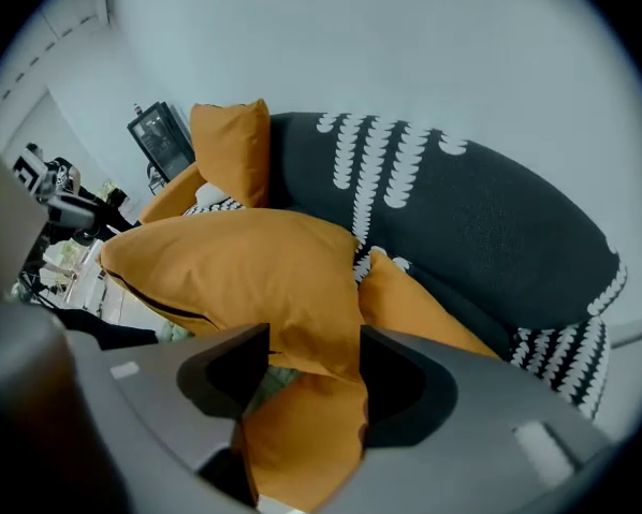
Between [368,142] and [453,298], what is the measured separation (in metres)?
0.402

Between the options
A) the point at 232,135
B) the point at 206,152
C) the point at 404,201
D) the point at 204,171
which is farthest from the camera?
the point at 204,171

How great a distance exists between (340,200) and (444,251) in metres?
0.269

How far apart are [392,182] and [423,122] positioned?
5.41 inches

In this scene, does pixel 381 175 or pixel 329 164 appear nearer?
pixel 381 175

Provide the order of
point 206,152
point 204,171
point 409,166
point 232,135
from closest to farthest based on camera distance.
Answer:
point 409,166 → point 232,135 → point 206,152 → point 204,171

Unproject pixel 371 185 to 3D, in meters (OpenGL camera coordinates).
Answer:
(0.108, 0.151, -0.316)

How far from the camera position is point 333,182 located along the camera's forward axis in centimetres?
37.9

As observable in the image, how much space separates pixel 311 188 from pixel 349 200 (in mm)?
125

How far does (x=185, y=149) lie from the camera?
102.3 cm

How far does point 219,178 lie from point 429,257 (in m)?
0.747

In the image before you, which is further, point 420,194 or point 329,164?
point 329,164

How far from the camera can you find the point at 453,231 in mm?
254

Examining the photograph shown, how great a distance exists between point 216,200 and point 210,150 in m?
0.254

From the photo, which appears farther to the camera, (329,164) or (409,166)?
(329,164)

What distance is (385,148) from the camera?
0.256m

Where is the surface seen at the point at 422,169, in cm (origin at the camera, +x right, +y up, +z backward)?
(17.8, 15.1, -23.5)

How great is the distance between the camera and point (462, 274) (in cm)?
29.0

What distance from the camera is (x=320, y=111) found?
0.333m

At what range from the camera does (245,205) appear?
540 mm

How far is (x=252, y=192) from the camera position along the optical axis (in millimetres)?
490

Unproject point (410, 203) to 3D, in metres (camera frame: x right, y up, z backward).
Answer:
(0.174, 0.102, -0.283)

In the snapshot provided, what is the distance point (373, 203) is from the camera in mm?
340
